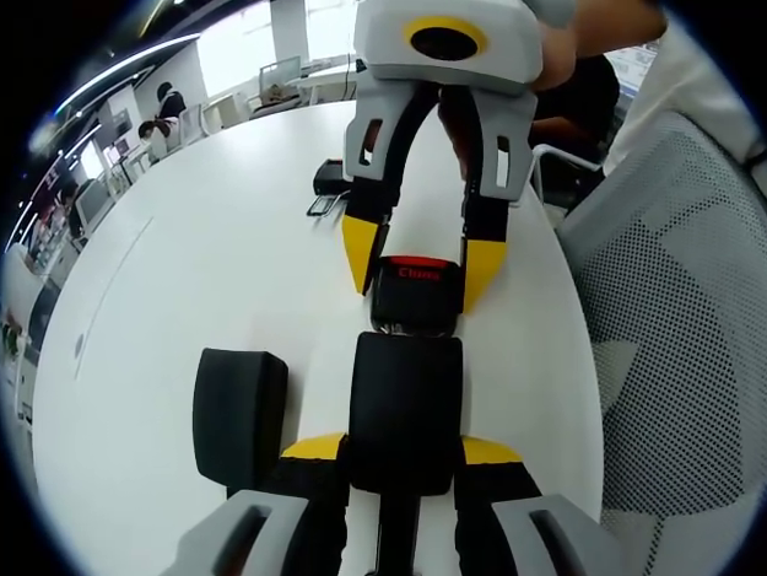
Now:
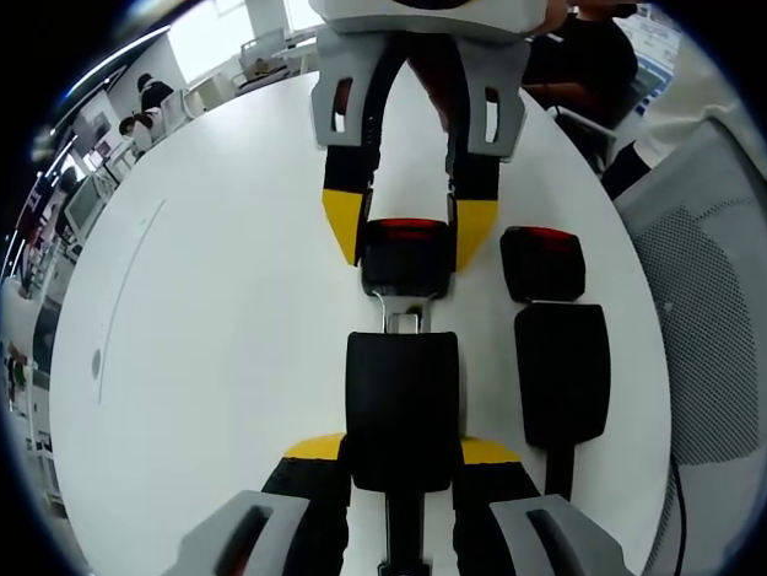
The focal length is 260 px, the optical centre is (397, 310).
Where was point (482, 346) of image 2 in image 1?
[327, 379]
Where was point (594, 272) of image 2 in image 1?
[491, 310]
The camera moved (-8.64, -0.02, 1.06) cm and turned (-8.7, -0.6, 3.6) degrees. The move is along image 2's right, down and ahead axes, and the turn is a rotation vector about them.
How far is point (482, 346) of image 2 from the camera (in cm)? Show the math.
In image 1: (327, 379)
Lens distortion: small
Corrected for the turn = (327, 379) rotated by (8.7, 0.6, -3.6) degrees = (335, 342)
Disparity in x = 335 - 482 = -147 px
Pixels from centre = 335 - 397 = -62 px
Depth = (focal length * move right - pixels from centre * move ahead) / disparity = (260 * (-8.64) - (-62) * 1.06) / (-147) = (-2246.4 - (-65.72)) / (-147) = -2180.68 / (-147) = 14.8 cm
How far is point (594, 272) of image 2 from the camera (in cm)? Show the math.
In image 1: (491, 310)
Lens distortion: too large to triangulate
Depth by eye ~ 15.7 cm
